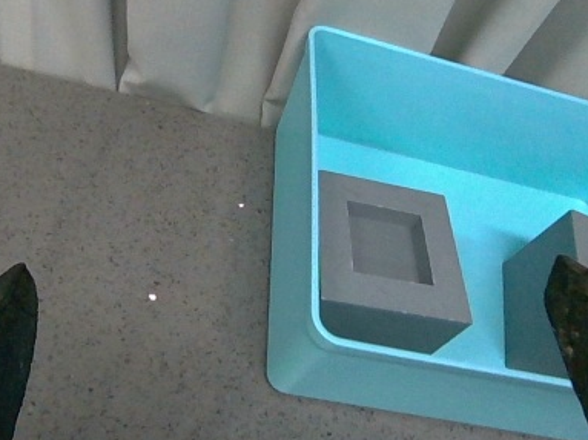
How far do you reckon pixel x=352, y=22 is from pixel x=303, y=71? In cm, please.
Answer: 5.0 centimeters
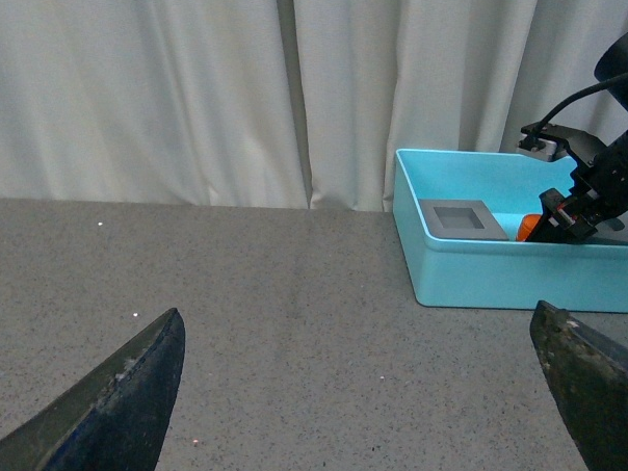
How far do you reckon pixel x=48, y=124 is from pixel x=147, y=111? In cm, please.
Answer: 15.2 centimeters
